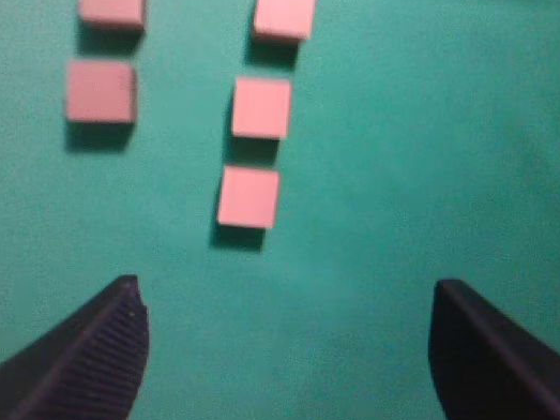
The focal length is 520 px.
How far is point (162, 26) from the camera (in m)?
0.298
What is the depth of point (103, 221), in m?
0.298
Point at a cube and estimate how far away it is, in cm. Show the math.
Pixel: (250, 192)
Endpoints: (245, 226), (252, 168)
Size in the image = √((252 - 245)² + (226 - 168)²) = 58 px
Actual size ≈ 3.1 cm
Depth = focal length × actual size / size in the image = 520 × 3.1 / 58 = 27.8 cm
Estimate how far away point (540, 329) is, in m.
0.344
